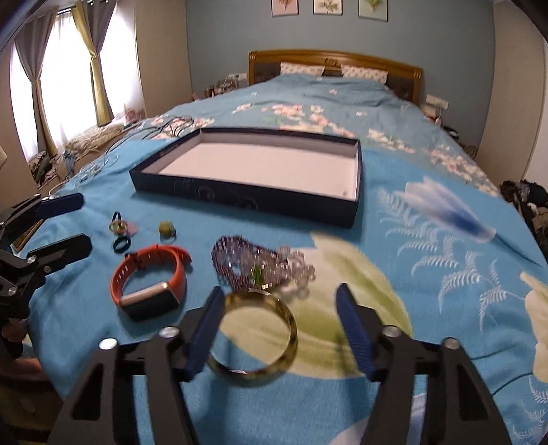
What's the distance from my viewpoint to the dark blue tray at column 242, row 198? 22.1 cm.
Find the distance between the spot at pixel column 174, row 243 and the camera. 19.4 cm.
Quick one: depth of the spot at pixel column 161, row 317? 13.6 cm.
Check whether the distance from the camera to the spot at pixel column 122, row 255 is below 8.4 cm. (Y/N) N.
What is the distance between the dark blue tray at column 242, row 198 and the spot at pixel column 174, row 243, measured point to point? 8.0 cm.
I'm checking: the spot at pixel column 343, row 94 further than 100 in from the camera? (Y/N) N.
